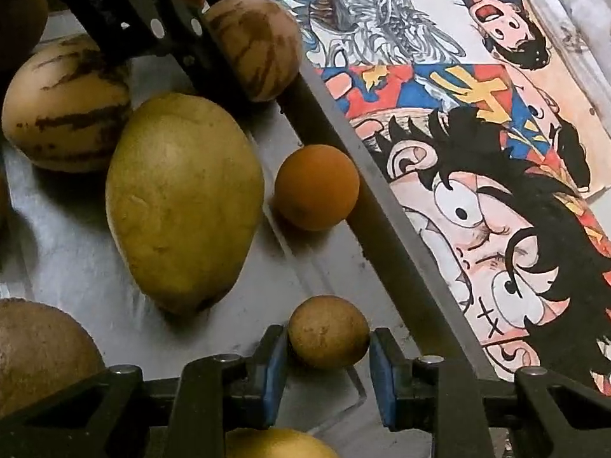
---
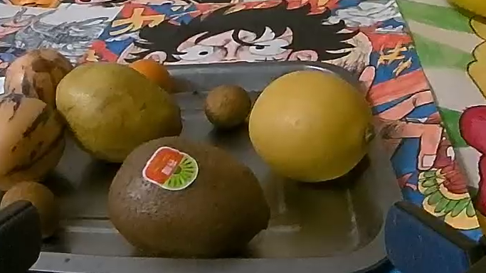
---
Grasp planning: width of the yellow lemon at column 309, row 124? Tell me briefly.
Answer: It's about 2.4in across.
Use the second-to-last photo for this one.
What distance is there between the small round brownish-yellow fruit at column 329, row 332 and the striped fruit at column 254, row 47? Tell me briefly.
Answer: It's about 4.6in.
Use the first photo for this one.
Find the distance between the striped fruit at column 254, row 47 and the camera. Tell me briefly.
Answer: Estimated at 7.3in.
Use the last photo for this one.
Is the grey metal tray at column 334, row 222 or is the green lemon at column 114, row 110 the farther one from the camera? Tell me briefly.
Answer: The green lemon lies farther out.
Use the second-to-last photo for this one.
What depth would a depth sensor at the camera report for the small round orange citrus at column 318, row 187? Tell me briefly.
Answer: Estimated at 7.1in.
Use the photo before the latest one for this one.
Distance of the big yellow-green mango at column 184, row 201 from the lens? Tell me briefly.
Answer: 5.2in, roughly.
